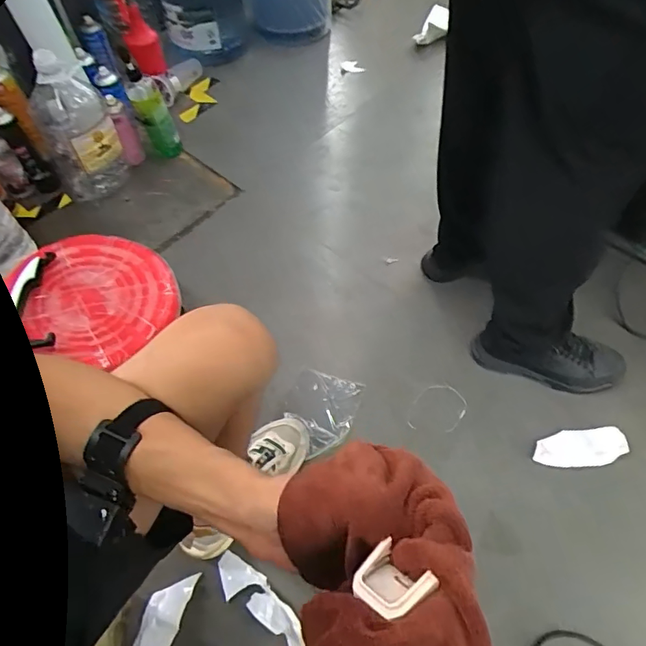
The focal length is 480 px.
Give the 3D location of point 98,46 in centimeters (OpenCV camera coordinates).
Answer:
(-62.5, -77.1, 133.9)

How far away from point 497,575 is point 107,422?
678mm

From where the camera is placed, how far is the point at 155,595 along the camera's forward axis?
764mm

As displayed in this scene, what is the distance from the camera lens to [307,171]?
1294 mm

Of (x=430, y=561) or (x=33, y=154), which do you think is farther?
(x=33, y=154)

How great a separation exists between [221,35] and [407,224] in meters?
0.831

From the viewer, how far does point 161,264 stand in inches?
36.30

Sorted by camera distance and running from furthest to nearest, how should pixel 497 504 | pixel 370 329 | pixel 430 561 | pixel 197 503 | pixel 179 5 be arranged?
pixel 179 5 → pixel 370 329 → pixel 497 504 → pixel 197 503 → pixel 430 561

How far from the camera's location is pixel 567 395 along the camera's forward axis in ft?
3.024

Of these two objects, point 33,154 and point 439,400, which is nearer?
point 439,400

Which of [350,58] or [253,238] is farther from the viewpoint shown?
[350,58]

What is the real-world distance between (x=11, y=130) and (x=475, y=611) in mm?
1366

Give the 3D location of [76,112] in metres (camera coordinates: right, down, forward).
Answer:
(-0.569, -0.485, 1.108)

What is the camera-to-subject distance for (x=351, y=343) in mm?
1044

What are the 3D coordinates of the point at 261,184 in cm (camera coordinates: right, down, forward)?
(-16.6, -37.5, 130.1)

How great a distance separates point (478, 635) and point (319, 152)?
130.9 cm

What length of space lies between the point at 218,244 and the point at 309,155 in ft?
1.334

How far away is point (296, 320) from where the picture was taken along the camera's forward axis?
42.24 inches

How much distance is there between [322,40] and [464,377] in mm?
1192

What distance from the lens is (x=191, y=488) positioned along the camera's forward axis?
0.339 meters

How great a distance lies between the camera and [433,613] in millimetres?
221

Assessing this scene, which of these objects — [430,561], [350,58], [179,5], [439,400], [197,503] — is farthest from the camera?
[350,58]

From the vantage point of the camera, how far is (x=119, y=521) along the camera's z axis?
0.356 metres
